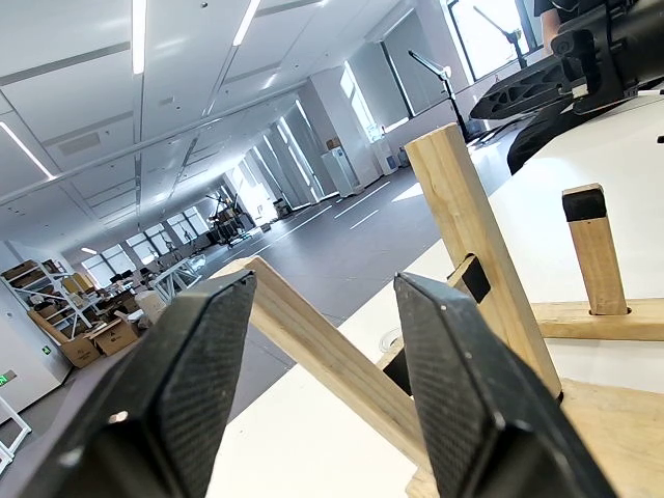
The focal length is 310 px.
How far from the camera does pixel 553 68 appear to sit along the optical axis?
0.718 ft

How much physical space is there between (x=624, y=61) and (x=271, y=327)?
276 mm

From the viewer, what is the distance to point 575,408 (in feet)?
0.727

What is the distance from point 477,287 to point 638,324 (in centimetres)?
15.8

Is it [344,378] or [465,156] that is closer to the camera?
[344,378]

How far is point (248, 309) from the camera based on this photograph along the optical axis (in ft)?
0.318

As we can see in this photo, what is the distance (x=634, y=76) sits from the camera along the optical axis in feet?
0.659

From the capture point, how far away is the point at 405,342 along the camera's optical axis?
0.313 ft

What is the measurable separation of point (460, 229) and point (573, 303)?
186 millimetres

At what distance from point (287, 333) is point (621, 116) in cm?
110.0

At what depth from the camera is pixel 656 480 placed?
0.541 feet

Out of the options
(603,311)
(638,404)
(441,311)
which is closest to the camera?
(441,311)

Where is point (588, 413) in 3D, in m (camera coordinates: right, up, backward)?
(0.176, -0.101, -0.214)

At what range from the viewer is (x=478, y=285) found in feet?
0.726

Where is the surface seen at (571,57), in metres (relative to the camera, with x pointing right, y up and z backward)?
(0.160, 0.139, -0.208)

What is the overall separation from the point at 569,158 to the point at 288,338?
2.842 ft

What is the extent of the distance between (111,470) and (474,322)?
0.224 ft

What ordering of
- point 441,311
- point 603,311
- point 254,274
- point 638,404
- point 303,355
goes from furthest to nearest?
point 603,311 > point 638,404 > point 303,355 > point 254,274 > point 441,311

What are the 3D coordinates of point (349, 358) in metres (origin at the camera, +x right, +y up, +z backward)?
(0.008, -0.045, -0.150)

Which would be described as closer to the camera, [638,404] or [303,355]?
[303,355]

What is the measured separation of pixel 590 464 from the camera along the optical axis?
41 mm

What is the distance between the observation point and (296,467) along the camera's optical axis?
1.073 ft

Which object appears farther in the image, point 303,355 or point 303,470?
point 303,470
